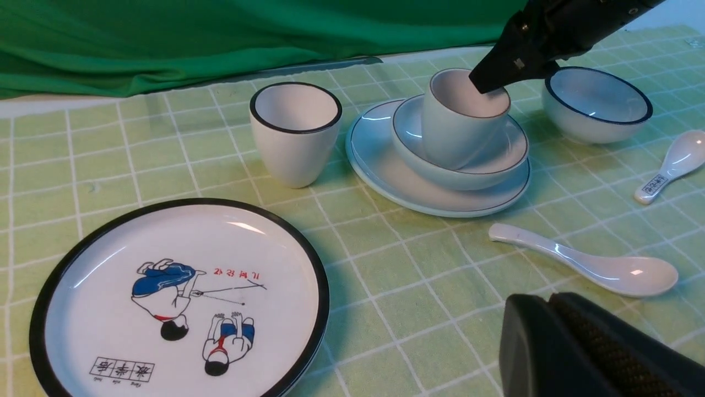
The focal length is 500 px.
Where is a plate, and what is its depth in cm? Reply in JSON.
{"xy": [182, 306], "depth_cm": 34.8}
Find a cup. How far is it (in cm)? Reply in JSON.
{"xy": [294, 108], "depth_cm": 43.9}
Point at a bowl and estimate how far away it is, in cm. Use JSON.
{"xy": [620, 108], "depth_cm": 54.8}
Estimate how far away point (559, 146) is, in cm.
54.6
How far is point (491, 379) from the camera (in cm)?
34.0
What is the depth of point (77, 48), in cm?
50.1
